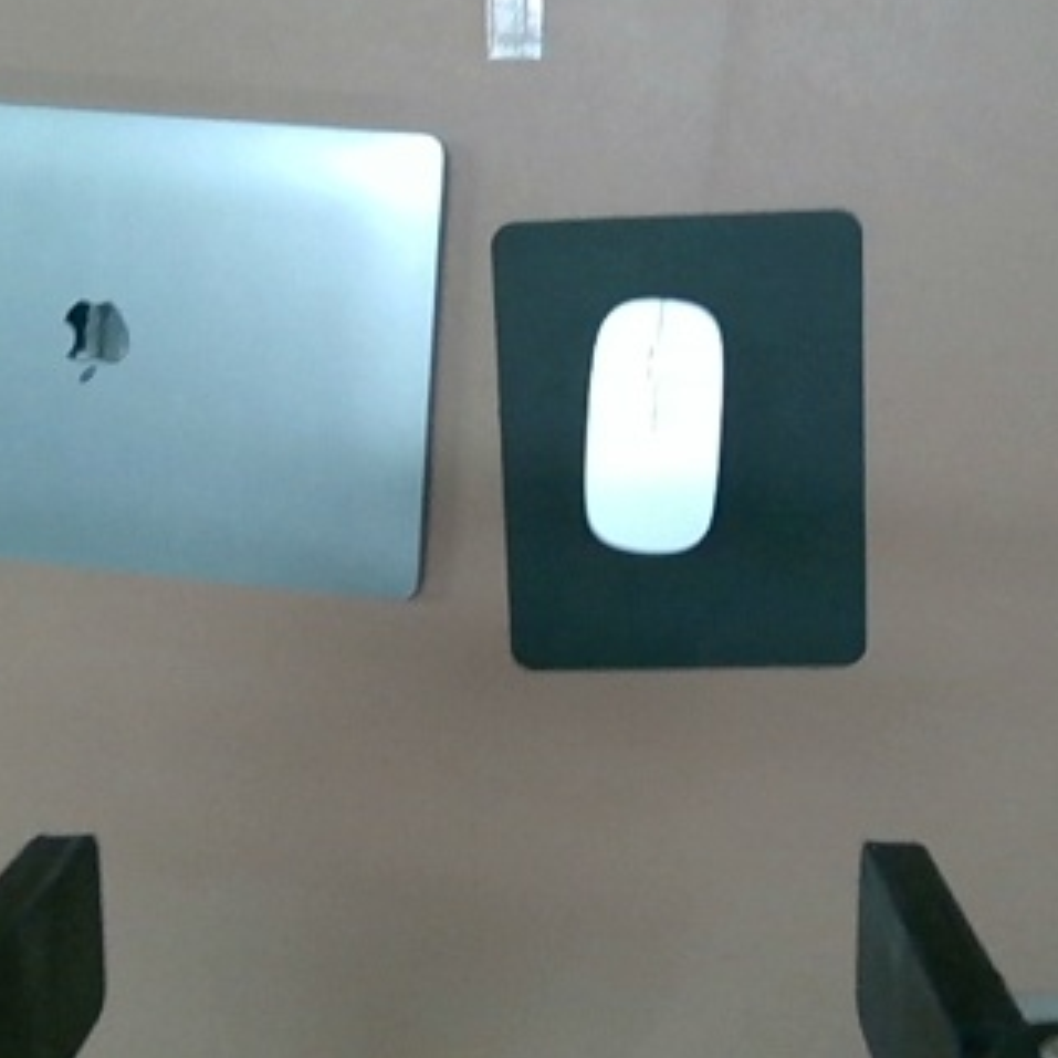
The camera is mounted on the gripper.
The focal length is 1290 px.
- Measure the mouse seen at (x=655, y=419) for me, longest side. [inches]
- 4.6 in
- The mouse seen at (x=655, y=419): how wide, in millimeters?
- 61 mm
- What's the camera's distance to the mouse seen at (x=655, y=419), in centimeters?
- 57.9 cm
